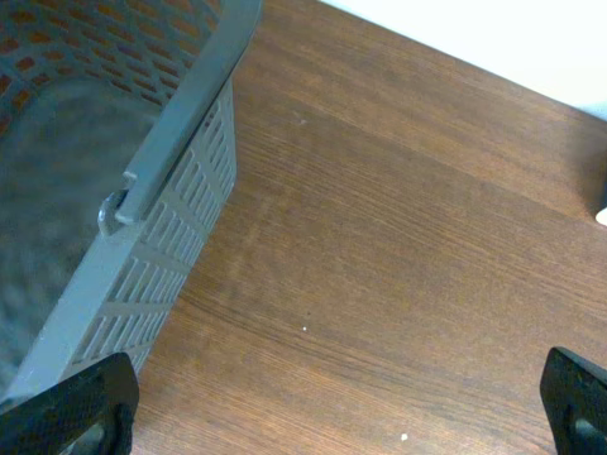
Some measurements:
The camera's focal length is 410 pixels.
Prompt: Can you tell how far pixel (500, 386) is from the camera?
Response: 43.1 centimeters

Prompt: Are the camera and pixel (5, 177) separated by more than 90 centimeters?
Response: no

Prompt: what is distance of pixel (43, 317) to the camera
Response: 43.9 centimeters

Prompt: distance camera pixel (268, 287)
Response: 45.7 centimeters

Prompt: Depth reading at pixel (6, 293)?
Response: 44.6 centimeters

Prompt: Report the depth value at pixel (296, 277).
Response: 46.0 centimeters

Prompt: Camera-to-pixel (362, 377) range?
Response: 43.5 centimeters

